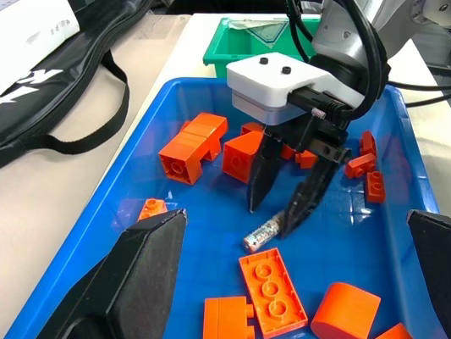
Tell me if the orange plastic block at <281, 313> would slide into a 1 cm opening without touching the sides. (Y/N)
N.
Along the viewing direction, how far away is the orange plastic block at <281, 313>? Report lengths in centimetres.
It's roughly 21.0 cm from the lens.
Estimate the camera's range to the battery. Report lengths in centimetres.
The battery sits about 25.3 cm away.
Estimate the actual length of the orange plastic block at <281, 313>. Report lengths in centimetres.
Roughly 5.7 cm.
